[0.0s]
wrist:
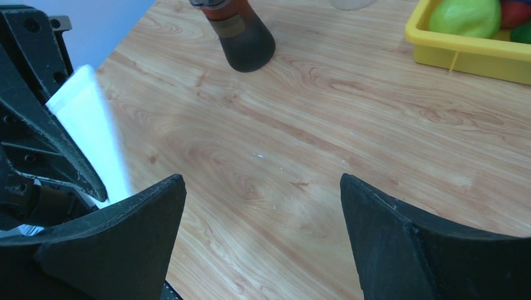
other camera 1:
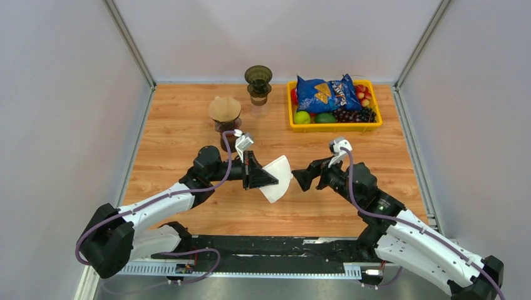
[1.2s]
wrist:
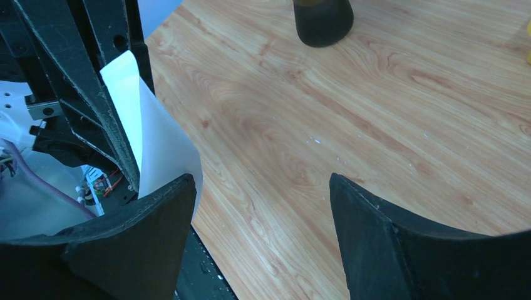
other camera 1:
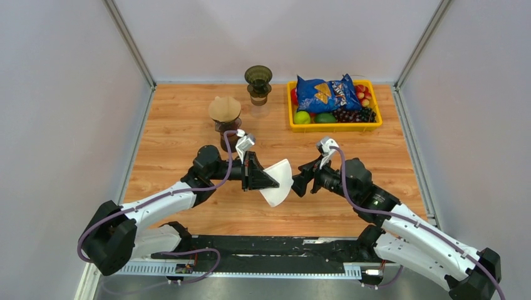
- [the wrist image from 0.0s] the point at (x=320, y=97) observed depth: 395 millimetres
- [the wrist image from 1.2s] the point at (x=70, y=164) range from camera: 418 millimetres
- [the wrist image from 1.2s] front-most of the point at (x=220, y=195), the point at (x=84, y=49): the point at (x=84, y=49)
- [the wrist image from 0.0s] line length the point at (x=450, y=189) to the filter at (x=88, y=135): 336 millimetres
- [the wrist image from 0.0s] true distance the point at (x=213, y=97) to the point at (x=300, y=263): 304 millimetres
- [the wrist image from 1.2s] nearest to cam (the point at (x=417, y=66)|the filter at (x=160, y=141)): the filter at (x=160, y=141)
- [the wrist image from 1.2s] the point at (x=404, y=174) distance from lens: 306 millimetres
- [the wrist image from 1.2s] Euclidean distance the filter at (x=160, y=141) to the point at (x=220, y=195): 274 millimetres
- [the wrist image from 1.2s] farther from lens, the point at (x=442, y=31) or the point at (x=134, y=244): the point at (x=442, y=31)
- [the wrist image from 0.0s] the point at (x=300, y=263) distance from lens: 310 millimetres
